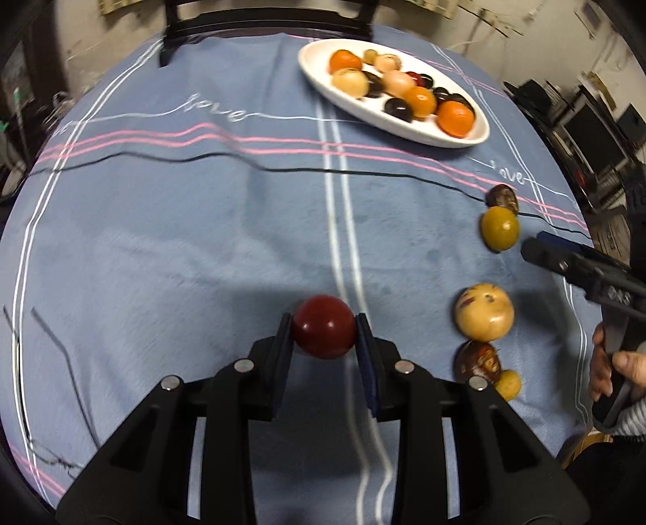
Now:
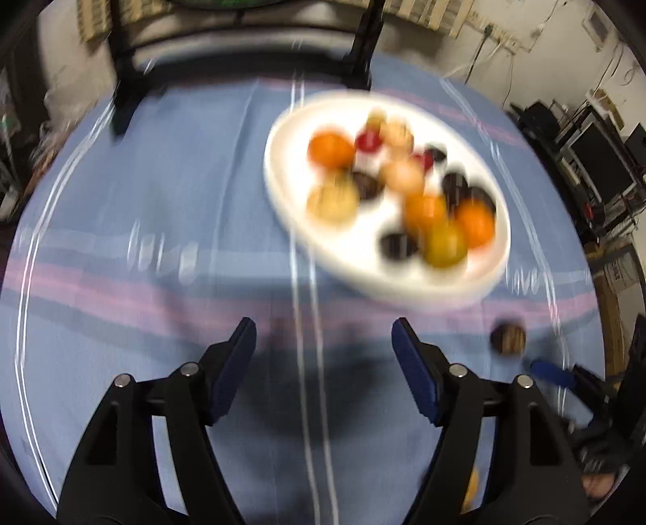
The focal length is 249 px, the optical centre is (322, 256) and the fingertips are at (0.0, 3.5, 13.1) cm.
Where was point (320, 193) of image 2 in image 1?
[341, 71]
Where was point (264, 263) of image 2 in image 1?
[298, 111]
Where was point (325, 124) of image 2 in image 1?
[341, 49]
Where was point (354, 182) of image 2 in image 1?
[364, 74]
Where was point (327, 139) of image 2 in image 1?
[344, 52]
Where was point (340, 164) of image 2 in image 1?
[353, 66]
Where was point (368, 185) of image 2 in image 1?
[373, 78]
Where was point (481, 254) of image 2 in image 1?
[464, 132]
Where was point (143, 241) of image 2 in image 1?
[200, 104]
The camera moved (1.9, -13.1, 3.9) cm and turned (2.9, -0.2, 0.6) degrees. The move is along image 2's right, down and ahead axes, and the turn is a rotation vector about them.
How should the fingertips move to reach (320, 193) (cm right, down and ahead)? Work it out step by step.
Match in image 1: (341, 71)
Lens distortion: too large to triangulate
Depth by eye ≈ 17.0 cm
Right of the camera = (x − centre x) × depth ÷ focal length = (320 − 322) × 17.0 ÷ 249 = -0.1 cm
Down from the camera = (y − centre y) × depth ÷ focal length = (193 − 256) × 17.0 ÷ 249 = -4.3 cm
From the fingertips = (right, down, depth) − fingertips = (-0.1, -4.3, 17.0) − (0.0, 3.5, 13.1) = (-0.1, -7.8, 3.9) cm
Between the fingers? no
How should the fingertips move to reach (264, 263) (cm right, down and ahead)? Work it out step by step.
Match in image 1: (298, 111)
Lens distortion: too large to triangulate
Depth by eye ≈ 18.1 cm
Right of the camera = (x − centre x) × depth ÷ focal length = (264 − 322) × 18.1 ÷ 249 = -4.2 cm
Down from the camera = (y − centre y) × depth ÷ focal length = (263 − 256) × 18.1 ÷ 249 = 0.5 cm
From the fingertips = (right, down, depth) − fingertips = (-4.2, 0.5, 18.1) − (0.0, 3.5, 13.1) = (-4.2, -3.0, 5.0) cm
Between the fingers? no
